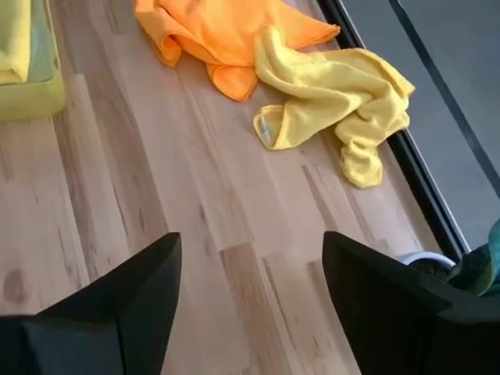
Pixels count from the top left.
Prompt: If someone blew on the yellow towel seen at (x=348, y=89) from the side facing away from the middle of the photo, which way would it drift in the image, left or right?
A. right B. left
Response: B.

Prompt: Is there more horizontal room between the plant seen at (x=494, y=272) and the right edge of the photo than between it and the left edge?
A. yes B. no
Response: B.

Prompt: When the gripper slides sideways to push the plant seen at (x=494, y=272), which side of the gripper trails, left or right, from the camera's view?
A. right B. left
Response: B.

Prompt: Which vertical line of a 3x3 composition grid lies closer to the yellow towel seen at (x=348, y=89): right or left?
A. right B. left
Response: A.

